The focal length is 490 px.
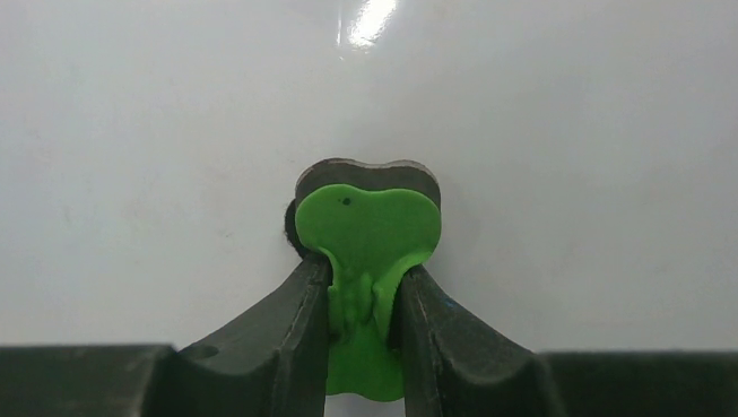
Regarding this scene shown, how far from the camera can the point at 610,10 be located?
15.8 cm

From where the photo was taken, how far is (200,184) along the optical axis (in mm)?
165

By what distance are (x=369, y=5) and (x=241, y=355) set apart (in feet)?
0.40

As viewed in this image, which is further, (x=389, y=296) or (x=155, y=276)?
(x=155, y=276)

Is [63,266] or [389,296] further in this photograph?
[63,266]

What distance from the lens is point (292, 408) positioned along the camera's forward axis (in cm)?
7.6

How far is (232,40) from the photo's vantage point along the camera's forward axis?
0.518 ft

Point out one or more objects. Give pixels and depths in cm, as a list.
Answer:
- green eraser (366, 226): 12.0 cm

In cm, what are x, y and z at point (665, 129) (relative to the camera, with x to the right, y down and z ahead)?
(10.1, -2.7, 16.5)

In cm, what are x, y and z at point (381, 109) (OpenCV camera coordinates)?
(0.4, -3.3, 16.2)

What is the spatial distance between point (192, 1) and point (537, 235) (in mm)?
139

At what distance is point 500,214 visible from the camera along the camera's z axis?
0.17m

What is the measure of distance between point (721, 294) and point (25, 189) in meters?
0.25

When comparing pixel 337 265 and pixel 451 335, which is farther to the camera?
pixel 337 265

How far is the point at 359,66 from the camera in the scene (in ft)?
0.52

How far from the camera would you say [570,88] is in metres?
0.16

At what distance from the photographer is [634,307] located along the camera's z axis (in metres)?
0.18

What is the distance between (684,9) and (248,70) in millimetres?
144
